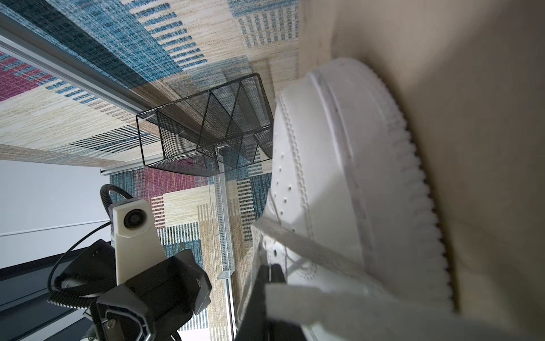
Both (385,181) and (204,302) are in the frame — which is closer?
(385,181)

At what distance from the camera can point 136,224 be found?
21.4 centimetres

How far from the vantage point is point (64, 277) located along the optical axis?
0.227 metres

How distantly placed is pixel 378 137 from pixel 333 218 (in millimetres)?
34

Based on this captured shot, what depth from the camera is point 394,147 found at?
0.073 m

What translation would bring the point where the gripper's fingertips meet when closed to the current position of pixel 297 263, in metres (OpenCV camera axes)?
(0.015, -0.006, 0.002)

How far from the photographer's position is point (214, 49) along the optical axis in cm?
38.0

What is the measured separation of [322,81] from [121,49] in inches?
16.56

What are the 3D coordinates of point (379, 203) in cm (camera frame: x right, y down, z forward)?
(4.0, 1.2, 7.1)

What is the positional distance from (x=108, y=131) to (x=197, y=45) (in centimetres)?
42.3

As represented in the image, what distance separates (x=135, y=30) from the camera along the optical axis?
12.49 inches

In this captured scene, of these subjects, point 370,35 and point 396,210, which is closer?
point 396,210

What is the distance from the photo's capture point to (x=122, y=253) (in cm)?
20.1

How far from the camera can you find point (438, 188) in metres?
0.067

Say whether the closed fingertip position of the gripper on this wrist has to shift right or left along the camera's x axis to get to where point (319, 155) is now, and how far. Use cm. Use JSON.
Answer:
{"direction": "right", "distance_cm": 2.2}

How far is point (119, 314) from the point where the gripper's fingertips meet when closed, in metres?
0.167

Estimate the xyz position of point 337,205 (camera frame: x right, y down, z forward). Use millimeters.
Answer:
(27, 14, 77)

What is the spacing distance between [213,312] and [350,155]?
935 mm

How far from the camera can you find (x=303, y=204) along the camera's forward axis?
0.287ft

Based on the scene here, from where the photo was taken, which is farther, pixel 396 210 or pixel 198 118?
pixel 198 118

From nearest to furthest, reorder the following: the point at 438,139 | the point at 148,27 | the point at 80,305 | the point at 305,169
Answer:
the point at 438,139, the point at 305,169, the point at 80,305, the point at 148,27

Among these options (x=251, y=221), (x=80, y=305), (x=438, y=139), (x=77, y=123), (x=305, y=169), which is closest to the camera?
(x=438, y=139)

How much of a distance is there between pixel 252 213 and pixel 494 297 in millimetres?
784

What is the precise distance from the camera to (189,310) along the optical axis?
214 millimetres

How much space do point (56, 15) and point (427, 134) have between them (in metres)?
0.456

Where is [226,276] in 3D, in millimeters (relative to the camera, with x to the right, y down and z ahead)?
(-169, 398, 756)

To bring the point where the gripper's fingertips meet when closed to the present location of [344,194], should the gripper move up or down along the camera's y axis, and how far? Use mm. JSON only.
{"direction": "up", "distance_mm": 41}
